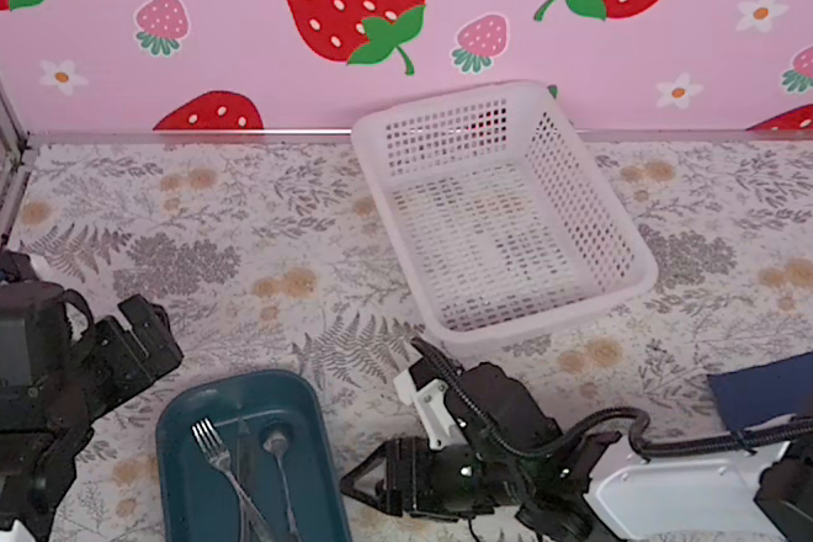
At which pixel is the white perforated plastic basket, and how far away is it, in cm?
(501, 224), 113.8 cm
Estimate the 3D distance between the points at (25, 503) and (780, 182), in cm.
101.6
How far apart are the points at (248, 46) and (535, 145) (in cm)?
39.8
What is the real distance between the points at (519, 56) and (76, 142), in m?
0.614
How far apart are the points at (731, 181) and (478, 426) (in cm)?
66.9
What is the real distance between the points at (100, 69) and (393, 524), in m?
0.707
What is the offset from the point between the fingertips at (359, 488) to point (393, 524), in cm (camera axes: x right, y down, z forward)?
3.3, 4.4, 2.9
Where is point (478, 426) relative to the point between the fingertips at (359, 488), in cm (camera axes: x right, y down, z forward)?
9.9, -9.9, -17.3
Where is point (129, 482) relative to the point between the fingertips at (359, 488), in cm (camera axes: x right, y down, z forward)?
-23.9, 1.1, 5.9
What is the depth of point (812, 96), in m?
1.230
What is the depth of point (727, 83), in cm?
122.2
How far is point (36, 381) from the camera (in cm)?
57.5
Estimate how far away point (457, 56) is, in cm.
118.4
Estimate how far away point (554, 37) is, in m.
1.161
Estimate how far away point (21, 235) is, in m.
1.139
